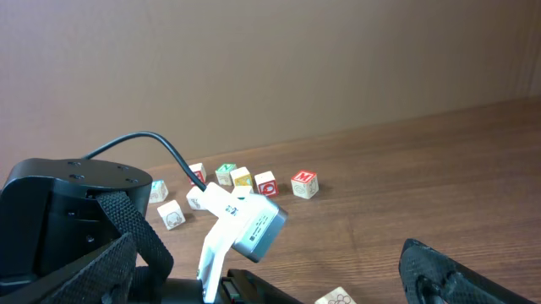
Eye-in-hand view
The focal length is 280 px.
Question: The cat cube at (x=305, y=185) closer than 20 centimetres to the fingertips? Yes or no?
Answer: No

